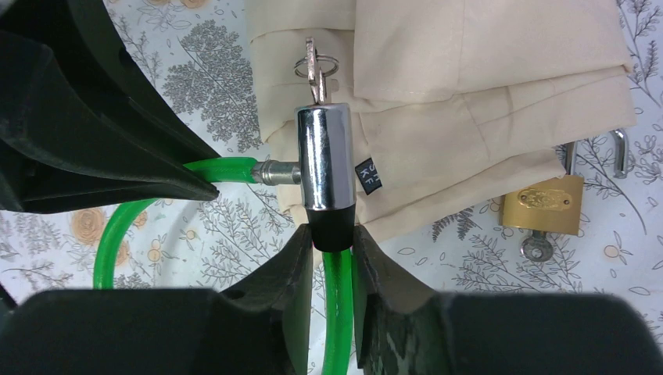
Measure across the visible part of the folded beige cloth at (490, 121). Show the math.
Physical span ~ 23.1 cm
Edge pixels: (259, 121), (636, 121)
Span in the image = 636 - 259 = 377 px
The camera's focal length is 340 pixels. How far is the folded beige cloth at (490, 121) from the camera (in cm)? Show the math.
Depth = focal length * physical span / span in the image = 340 * 23.1 / 377 = 20.8 cm
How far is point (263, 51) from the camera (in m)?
0.232
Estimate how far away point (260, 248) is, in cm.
28.0
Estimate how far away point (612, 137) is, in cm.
22.9
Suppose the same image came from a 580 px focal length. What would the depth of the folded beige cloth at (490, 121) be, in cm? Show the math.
Depth = focal length * physical span / span in the image = 580 * 23.1 / 377 = 35.5 cm
